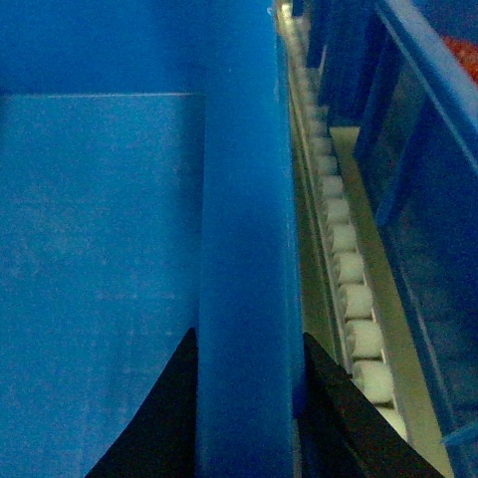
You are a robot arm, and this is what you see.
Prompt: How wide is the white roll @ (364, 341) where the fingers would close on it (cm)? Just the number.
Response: 3.0

